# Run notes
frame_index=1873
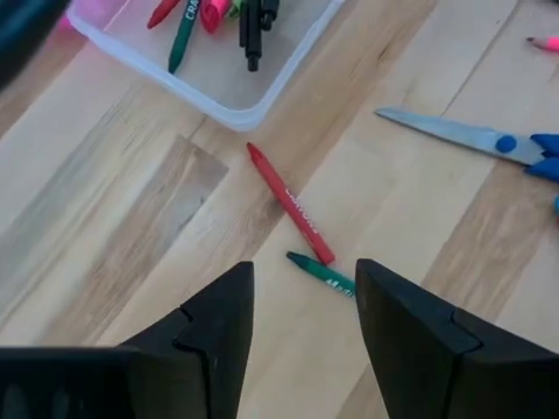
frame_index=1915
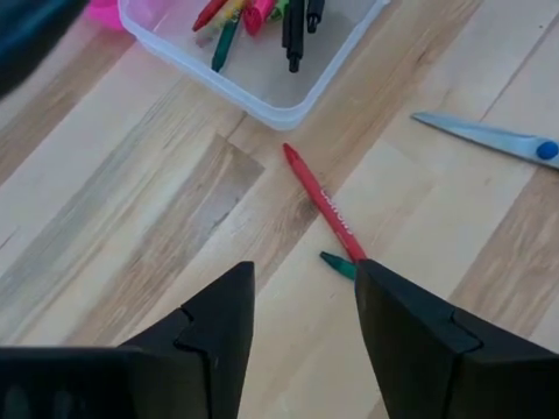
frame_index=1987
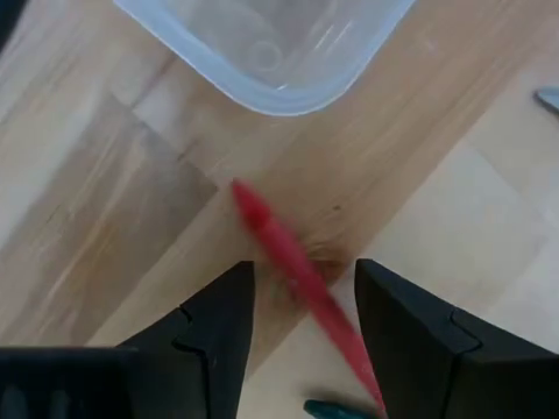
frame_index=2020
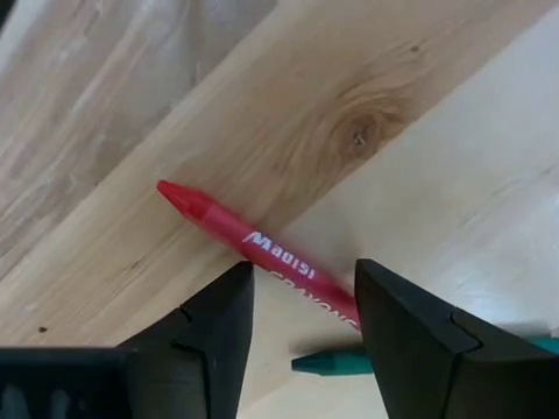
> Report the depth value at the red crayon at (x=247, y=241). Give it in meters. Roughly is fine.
0.10 m
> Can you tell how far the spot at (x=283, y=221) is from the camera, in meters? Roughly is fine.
0.11 m
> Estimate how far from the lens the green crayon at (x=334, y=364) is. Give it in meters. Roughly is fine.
0.12 m
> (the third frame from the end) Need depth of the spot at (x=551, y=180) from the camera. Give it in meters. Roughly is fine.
0.23 m
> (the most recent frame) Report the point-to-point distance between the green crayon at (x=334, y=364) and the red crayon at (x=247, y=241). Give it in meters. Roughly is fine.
0.05 m
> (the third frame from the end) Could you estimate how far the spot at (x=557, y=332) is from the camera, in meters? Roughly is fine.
0.21 m
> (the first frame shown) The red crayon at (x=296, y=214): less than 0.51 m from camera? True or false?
true
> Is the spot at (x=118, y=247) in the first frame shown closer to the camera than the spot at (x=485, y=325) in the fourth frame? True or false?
false
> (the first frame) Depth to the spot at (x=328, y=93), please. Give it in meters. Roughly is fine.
0.24 m
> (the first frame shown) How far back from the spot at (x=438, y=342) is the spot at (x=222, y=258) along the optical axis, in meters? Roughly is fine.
0.16 m
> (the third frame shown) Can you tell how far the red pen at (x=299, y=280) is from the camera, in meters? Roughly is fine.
0.10 m
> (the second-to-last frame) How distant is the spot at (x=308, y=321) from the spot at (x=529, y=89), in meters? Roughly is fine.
0.09 m
